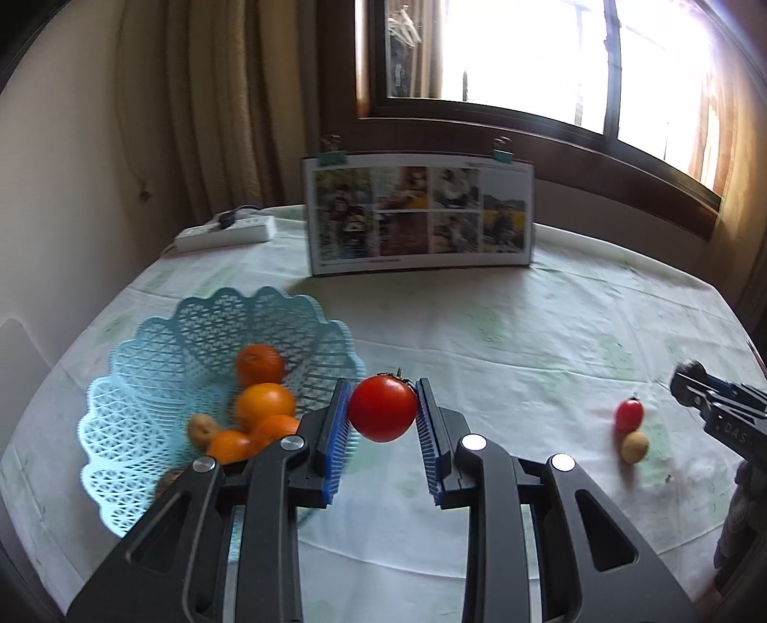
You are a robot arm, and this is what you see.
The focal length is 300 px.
> Hey, how wide's the red tomato at (382, 409)?
Options: 26 millimetres | 15 millimetres
26 millimetres
> Could you check which is nearer to the camera, the small brown kiwi-like fruit at (201, 427) or the light blue lattice basket?
Options: the small brown kiwi-like fruit | the light blue lattice basket
the small brown kiwi-like fruit
> Where along the depth axis is the red tomato at (382, 409), counting from the camera?
Options: 371 millimetres | 101 millimetres | 194 millimetres
101 millimetres
